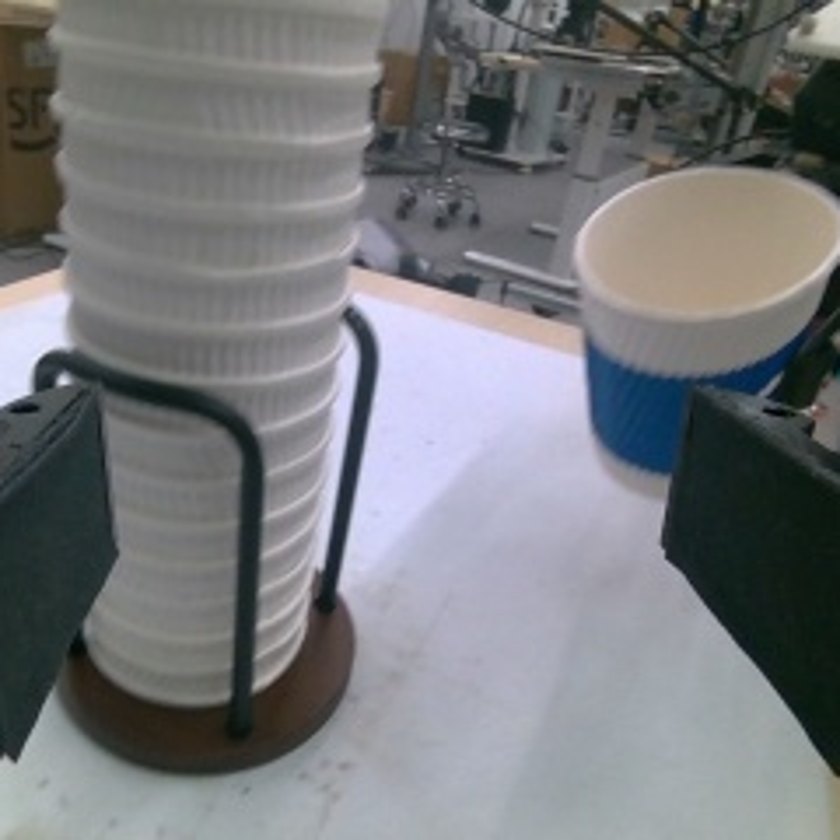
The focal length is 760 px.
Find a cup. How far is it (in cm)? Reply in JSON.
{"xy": [712, 250], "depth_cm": 24.3}
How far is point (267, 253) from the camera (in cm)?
17.5
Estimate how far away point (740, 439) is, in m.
0.09
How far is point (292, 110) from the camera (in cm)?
16.2
